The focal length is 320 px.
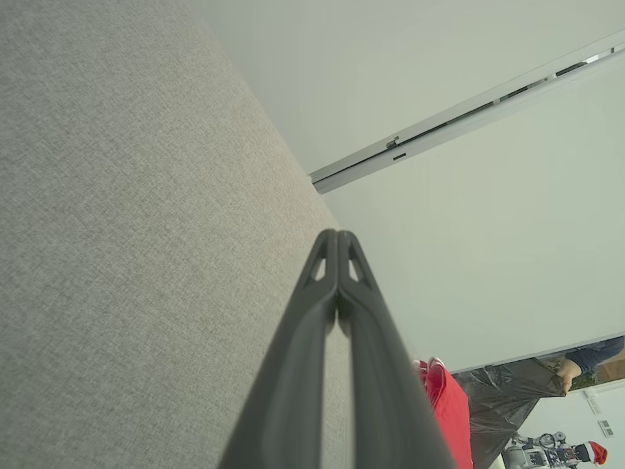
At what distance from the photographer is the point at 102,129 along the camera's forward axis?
0.194 meters

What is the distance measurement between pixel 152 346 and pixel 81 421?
0.150 feet

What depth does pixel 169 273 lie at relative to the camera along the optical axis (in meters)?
0.206

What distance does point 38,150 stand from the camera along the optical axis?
0.526 feet

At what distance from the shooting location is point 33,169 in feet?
0.511

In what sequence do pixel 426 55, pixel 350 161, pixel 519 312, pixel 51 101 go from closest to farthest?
pixel 51 101, pixel 426 55, pixel 350 161, pixel 519 312

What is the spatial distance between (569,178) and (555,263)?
29.8 cm

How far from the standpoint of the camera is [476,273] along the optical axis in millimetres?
1009

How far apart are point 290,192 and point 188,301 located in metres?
0.218

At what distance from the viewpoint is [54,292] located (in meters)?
0.152

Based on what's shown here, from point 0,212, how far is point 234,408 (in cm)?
17.5

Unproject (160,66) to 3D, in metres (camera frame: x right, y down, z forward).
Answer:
(-0.126, -0.140, 0.260)

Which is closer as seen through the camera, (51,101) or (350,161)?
(51,101)

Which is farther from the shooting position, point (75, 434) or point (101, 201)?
point (101, 201)

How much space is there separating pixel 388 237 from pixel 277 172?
0.654 metres

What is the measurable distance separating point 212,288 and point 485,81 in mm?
756

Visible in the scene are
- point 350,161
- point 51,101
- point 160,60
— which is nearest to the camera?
point 51,101

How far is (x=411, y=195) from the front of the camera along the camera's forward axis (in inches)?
34.58

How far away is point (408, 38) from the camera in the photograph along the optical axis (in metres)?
0.654

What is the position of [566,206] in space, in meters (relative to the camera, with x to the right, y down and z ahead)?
(0.698, -0.076, 0.825)

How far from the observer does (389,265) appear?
1036 mm

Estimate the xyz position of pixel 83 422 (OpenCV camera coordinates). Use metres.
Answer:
(-0.107, 0.088, 0.149)

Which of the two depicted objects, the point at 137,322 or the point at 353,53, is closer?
the point at 137,322
